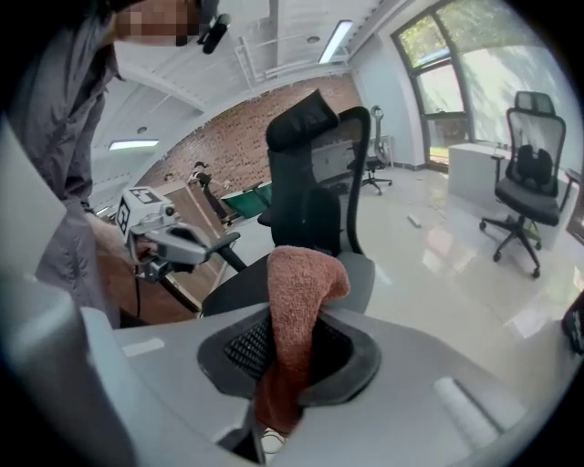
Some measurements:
camera to the cloth at (296, 302) distance pls Answer: 7.4 cm
I'd like to know the distance between the surface at (290, 115) and the cloth at (296, 302). Answer: 66.8 cm
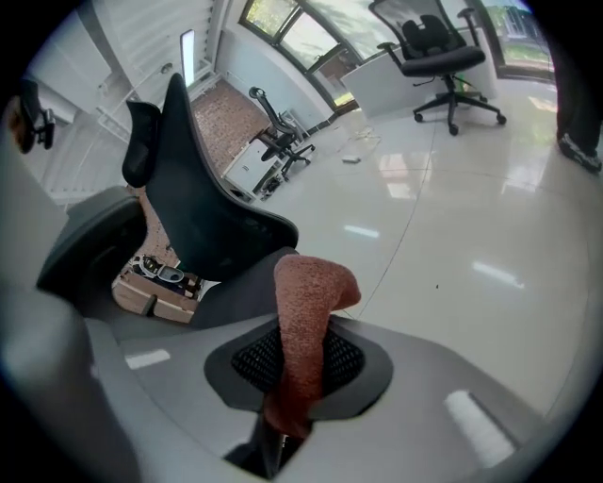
camera to the surface at (407, 244) distance pls Answer: 49.6 cm
I'd like to know the distance between the surface at (263, 156) and the surface at (431, 208). Answer: 194.9 cm
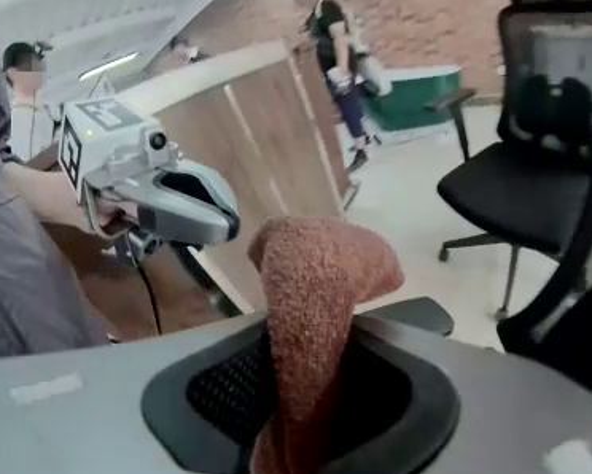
camera to the reddish-brown cloth at (315, 309) distance pls Answer: 8.2 cm
I'd like to know the distance between the reddish-brown cloth at (315, 309) and the surface at (193, 135). Answer: 65.0 cm
